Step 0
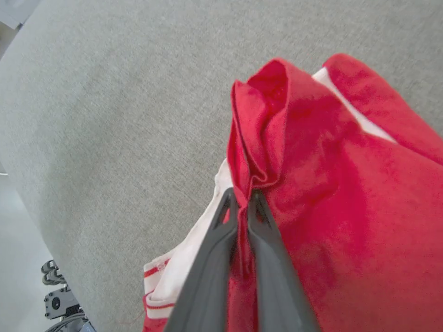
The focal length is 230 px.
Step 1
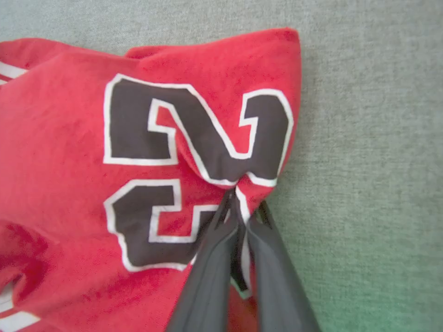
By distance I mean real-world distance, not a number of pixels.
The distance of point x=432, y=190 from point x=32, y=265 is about 18.8 centimeters.
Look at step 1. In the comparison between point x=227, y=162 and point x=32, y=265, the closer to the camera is point x=227, y=162.
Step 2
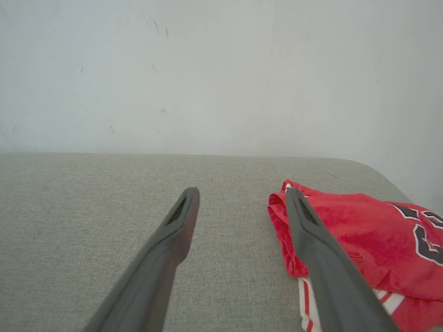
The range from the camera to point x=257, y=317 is 17.1 centimeters.
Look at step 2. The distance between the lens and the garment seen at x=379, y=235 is 20.6 centimeters.
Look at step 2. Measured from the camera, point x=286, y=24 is 42.2 centimeters away.
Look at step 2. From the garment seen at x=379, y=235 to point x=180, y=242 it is 21.4 centimeters.
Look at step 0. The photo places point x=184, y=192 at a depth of 15.9 centimeters.
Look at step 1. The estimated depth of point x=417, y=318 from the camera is 7.3 centimeters.
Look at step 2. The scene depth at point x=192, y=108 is 51.2 centimeters.
